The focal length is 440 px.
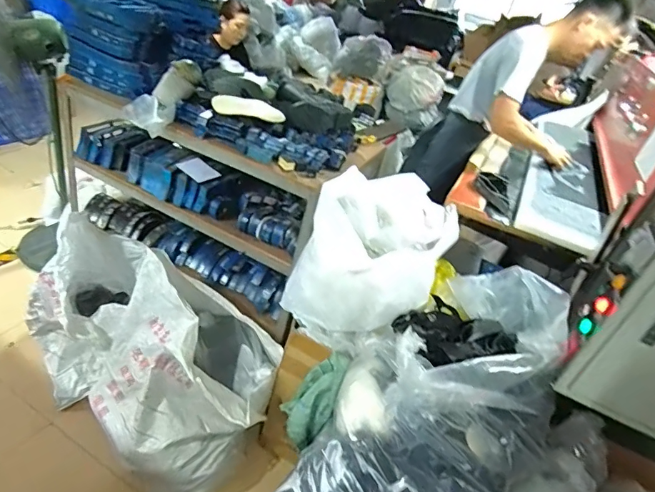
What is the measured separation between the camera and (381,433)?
1009 mm

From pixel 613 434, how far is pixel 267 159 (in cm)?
116.1

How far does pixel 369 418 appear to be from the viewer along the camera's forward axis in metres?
1.069

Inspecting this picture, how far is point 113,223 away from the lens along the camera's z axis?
1.777 m

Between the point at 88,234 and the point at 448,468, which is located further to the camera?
the point at 88,234

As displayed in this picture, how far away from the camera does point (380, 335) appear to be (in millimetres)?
1291

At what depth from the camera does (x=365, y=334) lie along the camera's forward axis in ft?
4.315

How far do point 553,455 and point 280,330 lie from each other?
2.890 ft

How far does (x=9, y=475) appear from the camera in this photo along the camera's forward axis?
1327 mm

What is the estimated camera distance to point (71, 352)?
1619 mm

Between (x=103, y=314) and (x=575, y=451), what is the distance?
4.766ft

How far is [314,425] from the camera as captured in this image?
1302mm

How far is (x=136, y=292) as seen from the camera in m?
1.478

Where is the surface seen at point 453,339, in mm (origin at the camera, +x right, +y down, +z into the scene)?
(304, 227, 1105)

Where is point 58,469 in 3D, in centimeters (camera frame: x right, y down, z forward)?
(-88.3, 73.3, 139.2)

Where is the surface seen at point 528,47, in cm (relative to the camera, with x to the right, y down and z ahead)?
(69.8, -69.2, 160.6)

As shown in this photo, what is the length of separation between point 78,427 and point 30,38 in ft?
4.735

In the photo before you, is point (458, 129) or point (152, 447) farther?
point (458, 129)

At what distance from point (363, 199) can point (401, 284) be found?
0.304 m

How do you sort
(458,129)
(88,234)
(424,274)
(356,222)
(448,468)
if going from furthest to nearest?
1. (458,129)
2. (88,234)
3. (356,222)
4. (424,274)
5. (448,468)

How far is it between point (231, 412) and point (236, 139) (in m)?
0.822

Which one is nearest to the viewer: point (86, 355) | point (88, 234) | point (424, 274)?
point (424, 274)

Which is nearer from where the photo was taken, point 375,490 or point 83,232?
point 375,490
